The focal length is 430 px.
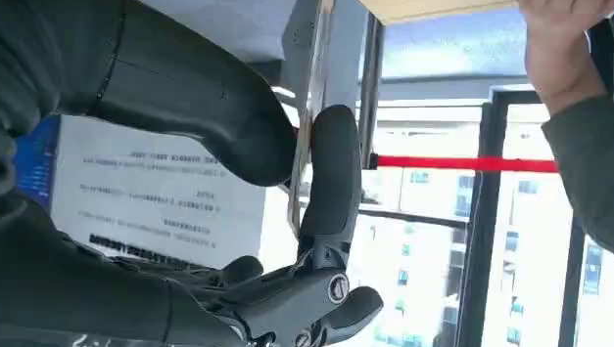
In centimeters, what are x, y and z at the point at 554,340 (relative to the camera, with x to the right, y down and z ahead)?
(182.3, 123.2, 303.9)

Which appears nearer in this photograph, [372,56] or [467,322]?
[372,56]

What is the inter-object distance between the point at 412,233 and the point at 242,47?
2131 mm

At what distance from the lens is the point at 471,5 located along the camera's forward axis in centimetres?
56.5

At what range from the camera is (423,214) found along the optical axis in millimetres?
3734

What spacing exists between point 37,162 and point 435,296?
16.111ft

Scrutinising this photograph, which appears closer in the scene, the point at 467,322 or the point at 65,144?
the point at 467,322

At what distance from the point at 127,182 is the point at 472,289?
10.977 feet

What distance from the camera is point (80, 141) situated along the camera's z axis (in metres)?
4.79

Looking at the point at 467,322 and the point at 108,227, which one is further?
the point at 108,227

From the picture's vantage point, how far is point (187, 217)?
3.74m

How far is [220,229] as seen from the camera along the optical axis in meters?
3.52

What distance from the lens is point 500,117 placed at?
3.35 m

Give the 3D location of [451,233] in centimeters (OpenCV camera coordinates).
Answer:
(123.2, 50.9, 357.3)

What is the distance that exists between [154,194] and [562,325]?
3.58 meters

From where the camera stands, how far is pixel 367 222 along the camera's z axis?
4.02m

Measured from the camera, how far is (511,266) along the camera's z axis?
128.52 inches

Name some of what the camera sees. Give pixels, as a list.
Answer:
- thin card (307, 117)
